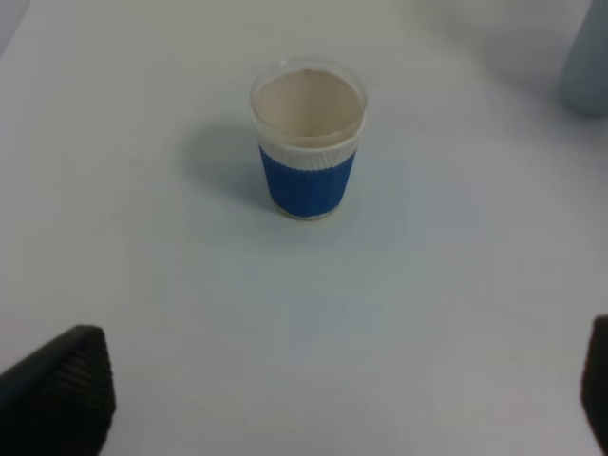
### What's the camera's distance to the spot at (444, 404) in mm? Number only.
339

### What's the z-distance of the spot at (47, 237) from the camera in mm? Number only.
414

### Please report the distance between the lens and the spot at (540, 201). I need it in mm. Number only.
437

